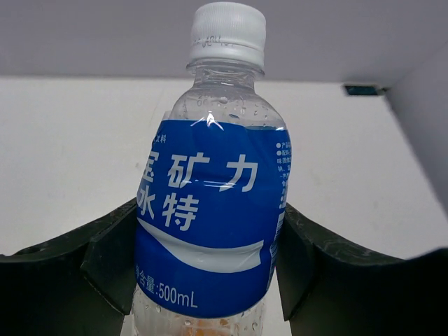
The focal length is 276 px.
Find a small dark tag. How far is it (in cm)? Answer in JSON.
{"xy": [362, 90], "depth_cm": 65.5}
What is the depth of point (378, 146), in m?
0.59
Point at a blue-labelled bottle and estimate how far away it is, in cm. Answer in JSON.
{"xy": [213, 182], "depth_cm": 9.0}
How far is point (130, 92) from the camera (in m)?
0.47
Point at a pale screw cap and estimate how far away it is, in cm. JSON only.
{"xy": [227, 31], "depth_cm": 10.2}
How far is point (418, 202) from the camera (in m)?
0.56
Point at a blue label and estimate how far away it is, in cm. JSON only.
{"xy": [235, 241], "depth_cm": 9.2}
